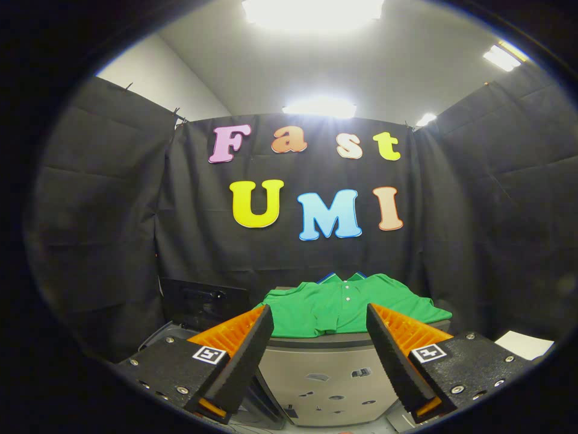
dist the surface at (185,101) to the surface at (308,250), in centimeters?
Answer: 202.6 centimeters.
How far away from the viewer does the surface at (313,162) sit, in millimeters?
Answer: 1174 millimeters.
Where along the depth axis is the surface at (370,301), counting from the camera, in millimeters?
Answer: 374 millimeters.
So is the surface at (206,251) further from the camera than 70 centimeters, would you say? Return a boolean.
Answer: True
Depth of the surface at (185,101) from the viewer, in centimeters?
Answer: 146.9 centimeters.
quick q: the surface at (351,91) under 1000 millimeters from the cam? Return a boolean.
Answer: False
